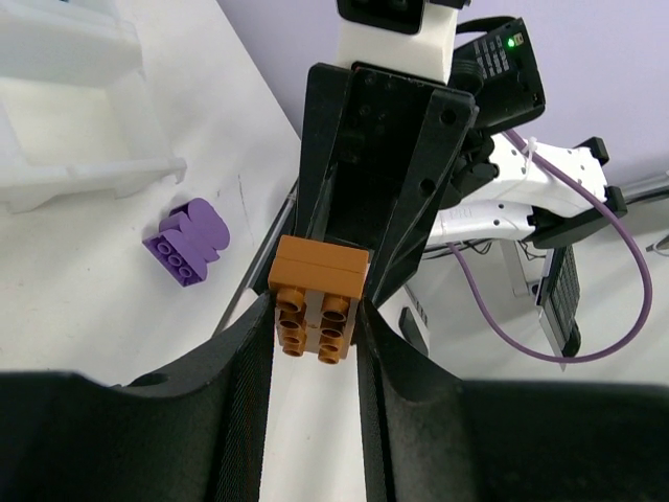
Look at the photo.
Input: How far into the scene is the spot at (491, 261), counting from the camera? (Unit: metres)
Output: about 0.998 m
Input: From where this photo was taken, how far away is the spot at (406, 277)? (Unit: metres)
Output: about 0.229 m
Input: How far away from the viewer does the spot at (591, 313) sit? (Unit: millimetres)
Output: about 1028 mm
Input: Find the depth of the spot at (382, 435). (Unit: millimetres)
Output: about 61 mm
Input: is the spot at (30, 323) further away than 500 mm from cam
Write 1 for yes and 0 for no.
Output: 0
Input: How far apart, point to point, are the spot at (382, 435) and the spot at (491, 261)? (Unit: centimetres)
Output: about 101.1 cm
